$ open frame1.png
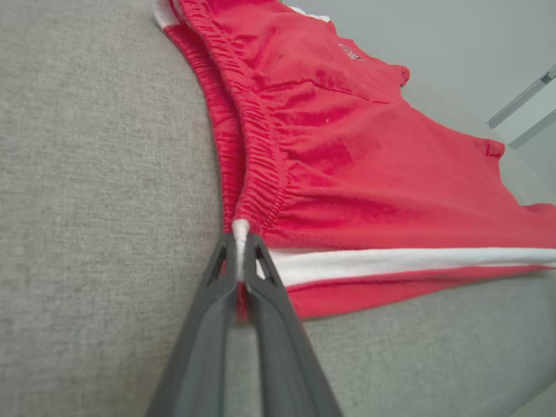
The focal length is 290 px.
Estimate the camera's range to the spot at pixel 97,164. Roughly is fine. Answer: 10 centimetres.
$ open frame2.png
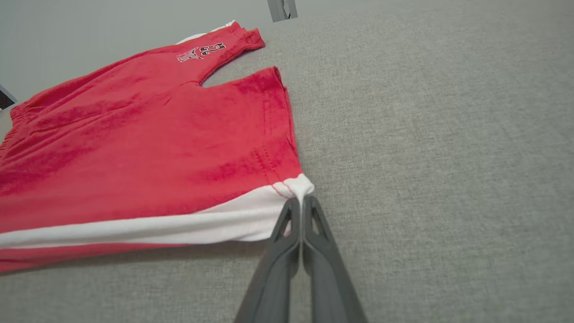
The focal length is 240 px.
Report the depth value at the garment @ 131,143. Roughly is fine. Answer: 18 centimetres.
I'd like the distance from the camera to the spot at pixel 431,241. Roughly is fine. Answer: 10 centimetres.
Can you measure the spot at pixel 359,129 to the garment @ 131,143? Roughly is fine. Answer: 16 centimetres.
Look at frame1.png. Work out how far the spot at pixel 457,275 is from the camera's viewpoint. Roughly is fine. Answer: 17 centimetres.
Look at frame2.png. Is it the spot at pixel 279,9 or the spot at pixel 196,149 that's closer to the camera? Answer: The spot at pixel 196,149.
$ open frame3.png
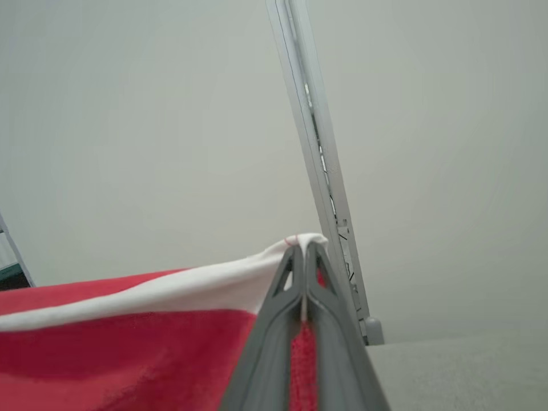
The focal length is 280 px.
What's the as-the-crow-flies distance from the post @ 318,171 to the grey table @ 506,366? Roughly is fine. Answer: 42 centimetres.
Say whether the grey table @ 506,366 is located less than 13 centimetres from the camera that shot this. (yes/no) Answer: No.
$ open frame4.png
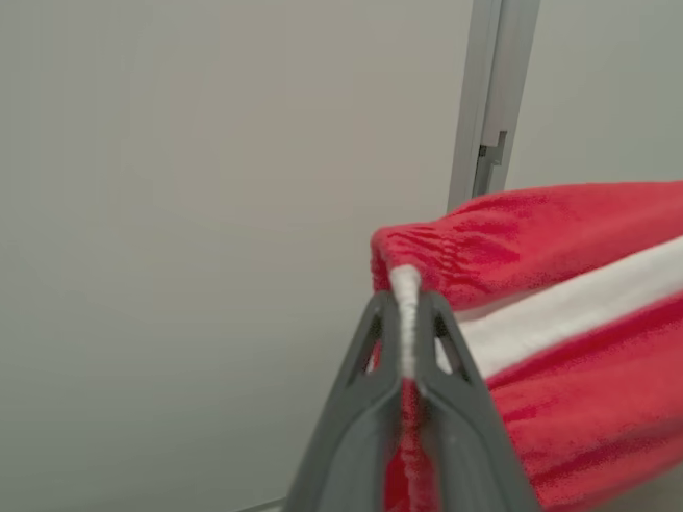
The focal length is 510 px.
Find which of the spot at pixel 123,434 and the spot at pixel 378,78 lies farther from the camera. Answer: The spot at pixel 123,434.
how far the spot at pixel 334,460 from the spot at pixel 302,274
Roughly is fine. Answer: 37 centimetres.
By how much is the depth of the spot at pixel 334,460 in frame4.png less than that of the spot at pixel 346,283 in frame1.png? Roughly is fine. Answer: 7 centimetres.
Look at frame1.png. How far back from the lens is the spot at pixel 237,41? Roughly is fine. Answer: 18 centimetres.
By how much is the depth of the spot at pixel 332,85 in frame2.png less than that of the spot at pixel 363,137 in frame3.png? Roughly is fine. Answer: 34 centimetres.
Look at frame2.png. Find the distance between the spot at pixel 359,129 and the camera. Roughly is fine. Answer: 15 centimetres.
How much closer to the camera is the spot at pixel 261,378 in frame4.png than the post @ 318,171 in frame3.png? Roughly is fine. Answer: 10 centimetres.
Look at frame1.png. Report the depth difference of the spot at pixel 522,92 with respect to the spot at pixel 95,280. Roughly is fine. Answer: 95 centimetres.
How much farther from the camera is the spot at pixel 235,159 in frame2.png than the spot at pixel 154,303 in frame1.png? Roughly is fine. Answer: 5 centimetres.
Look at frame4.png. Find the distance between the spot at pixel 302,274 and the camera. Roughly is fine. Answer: 44 centimetres.
